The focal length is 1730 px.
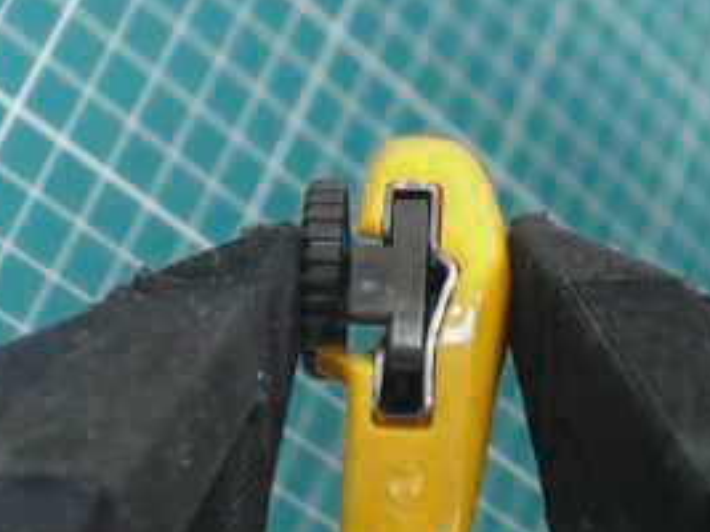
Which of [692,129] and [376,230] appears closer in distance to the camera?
[376,230]

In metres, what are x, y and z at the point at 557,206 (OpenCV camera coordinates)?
(0.042, -0.012, 0.356)

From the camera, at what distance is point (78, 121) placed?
0.920ft

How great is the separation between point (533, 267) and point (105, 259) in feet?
0.501

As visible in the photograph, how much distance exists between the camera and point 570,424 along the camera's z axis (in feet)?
0.429

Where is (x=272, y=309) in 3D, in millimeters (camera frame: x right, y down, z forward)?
(-6, 3, 132)

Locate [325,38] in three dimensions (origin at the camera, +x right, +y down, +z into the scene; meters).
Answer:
(-0.005, -0.042, 0.314)

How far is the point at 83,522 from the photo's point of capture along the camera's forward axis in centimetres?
8.5

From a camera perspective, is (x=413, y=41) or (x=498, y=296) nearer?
(x=498, y=296)

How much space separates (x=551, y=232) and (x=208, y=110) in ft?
0.519

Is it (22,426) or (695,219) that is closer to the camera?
(22,426)

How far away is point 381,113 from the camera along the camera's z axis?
1.061 feet

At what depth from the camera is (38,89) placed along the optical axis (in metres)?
0.276

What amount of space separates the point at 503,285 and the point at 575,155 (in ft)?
0.712

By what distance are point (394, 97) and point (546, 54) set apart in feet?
0.143

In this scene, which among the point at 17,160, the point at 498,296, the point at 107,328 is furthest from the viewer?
the point at 17,160

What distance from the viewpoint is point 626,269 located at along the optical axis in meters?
0.133

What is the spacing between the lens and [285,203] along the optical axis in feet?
1.013

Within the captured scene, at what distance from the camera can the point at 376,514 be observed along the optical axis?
144mm

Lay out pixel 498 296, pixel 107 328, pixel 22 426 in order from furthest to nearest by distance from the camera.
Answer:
pixel 498 296 > pixel 107 328 > pixel 22 426

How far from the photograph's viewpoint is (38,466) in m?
0.090

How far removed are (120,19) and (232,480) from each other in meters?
0.174

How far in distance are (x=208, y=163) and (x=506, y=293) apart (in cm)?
15.5
